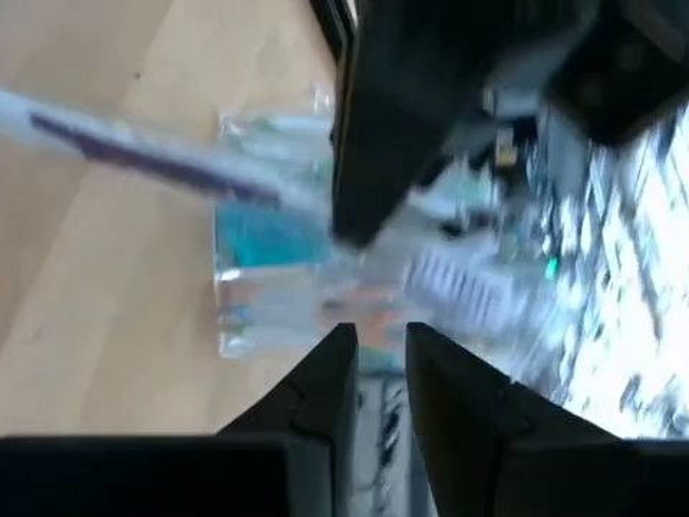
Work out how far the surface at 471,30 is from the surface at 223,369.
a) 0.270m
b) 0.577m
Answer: a
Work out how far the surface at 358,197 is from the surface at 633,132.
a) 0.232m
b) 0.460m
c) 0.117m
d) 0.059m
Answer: c
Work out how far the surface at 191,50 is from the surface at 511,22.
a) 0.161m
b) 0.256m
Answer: b
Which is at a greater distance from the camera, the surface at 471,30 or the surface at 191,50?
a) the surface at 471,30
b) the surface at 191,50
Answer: b
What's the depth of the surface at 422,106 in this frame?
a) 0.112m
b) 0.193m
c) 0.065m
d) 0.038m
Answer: a
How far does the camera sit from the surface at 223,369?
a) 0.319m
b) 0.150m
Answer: a
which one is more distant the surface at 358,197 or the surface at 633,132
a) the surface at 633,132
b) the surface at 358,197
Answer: a
